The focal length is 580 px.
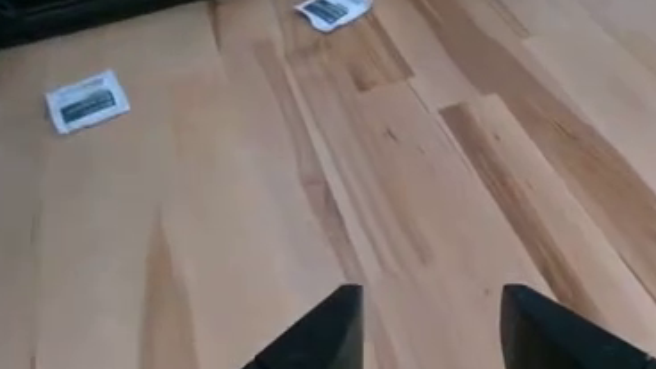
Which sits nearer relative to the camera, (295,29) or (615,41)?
(615,41)

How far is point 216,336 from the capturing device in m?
0.300

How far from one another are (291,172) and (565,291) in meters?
0.179

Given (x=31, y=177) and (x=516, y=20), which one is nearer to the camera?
(x=31, y=177)

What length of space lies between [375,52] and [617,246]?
230mm

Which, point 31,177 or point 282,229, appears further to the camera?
point 31,177

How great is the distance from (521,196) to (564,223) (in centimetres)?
3.0

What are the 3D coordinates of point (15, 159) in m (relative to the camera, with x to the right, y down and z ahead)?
(-0.212, -0.016, 0.415)

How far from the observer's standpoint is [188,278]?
1.072 ft

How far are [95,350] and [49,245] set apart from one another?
85 millimetres

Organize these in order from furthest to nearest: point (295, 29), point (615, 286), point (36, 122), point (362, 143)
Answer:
point (295, 29) > point (36, 122) > point (362, 143) > point (615, 286)

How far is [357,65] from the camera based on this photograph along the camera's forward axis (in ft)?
1.425

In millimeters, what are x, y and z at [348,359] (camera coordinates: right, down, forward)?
(3, 25, 81)

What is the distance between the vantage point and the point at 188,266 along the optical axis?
333 mm

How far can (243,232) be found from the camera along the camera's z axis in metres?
0.343

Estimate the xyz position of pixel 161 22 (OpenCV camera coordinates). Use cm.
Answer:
(-13.9, -13.6, 50.9)

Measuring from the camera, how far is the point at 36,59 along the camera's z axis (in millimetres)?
494

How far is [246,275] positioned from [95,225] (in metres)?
0.107

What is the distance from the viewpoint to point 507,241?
311 mm

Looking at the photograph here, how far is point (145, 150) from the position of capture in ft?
1.320

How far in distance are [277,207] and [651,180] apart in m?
0.222

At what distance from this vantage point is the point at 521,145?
0.357m

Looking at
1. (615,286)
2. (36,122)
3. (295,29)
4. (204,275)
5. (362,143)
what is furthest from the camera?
(295,29)
